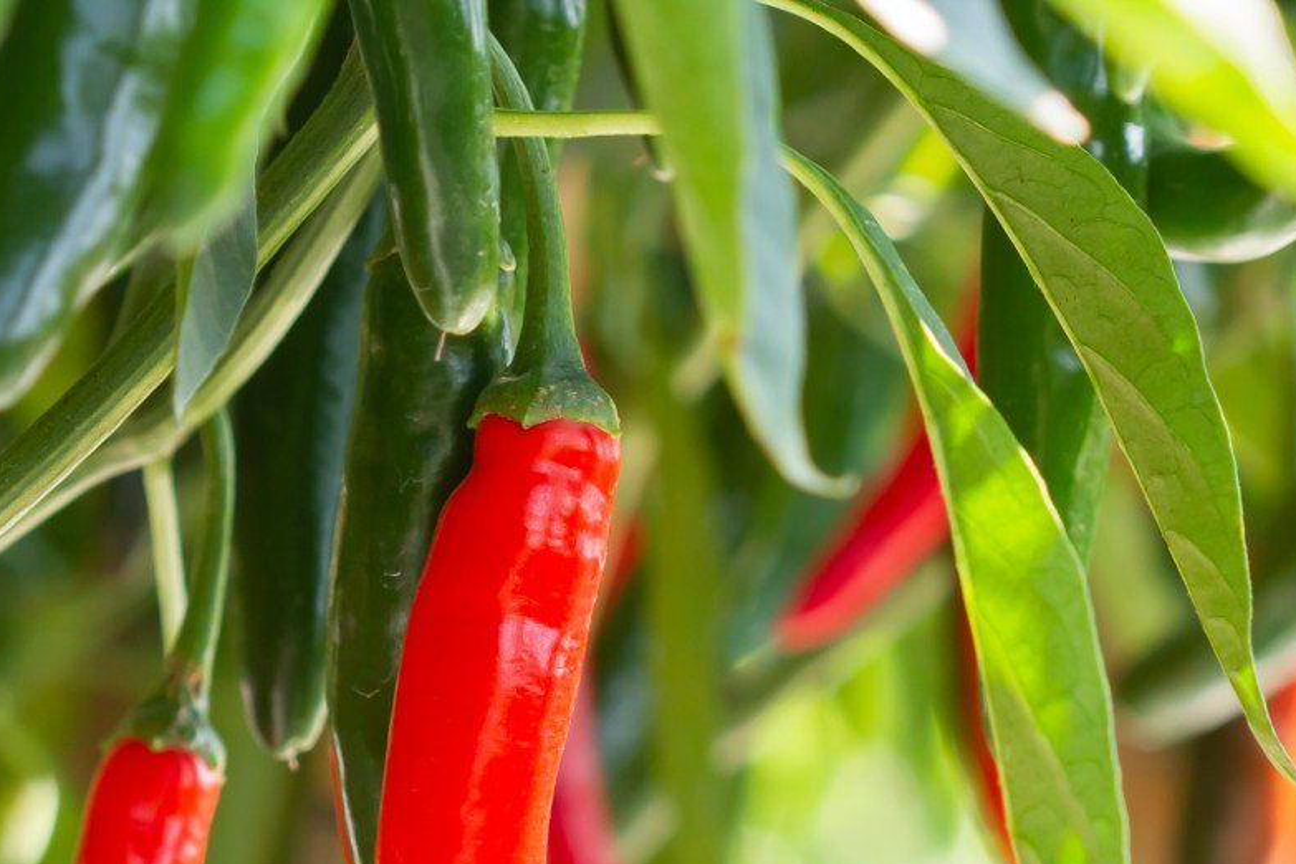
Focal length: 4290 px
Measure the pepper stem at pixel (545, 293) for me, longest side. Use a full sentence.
The span of the pepper stem at pixel (545, 293) along its longest direction is 41 mm.
